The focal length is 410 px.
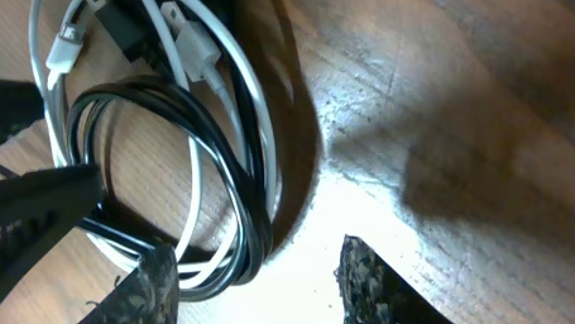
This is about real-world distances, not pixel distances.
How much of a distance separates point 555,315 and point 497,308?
1.1 cm

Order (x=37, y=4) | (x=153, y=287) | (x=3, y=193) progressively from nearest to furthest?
1. (x=153, y=287)
2. (x=3, y=193)
3. (x=37, y=4)

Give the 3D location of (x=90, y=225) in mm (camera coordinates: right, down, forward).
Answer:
(-86, 28, 172)

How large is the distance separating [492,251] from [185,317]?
12.6 centimetres

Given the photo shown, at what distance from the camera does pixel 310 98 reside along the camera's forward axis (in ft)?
0.369

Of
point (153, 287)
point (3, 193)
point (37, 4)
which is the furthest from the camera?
point (37, 4)

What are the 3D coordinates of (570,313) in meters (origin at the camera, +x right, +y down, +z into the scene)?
(0.061, 0.033, 0.097)

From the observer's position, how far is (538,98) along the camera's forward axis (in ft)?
0.284

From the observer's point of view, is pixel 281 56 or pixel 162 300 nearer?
pixel 162 300

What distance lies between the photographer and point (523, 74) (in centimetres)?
8.6

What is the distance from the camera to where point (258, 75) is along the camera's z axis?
0.388 feet

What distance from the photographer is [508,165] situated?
0.094 m

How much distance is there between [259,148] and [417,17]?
5.2 centimetres

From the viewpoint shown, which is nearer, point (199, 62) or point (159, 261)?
point (159, 261)

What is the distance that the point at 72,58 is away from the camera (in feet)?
0.507

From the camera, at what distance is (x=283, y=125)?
0.120 meters

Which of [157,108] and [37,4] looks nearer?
[157,108]

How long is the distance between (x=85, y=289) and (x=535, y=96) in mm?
224

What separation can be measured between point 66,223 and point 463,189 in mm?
114

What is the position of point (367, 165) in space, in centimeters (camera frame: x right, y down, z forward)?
(2.0, 0.1, 11.0)

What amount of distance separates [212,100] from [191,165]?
29mm

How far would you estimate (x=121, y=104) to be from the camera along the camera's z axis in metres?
0.154

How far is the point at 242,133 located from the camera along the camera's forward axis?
115 mm
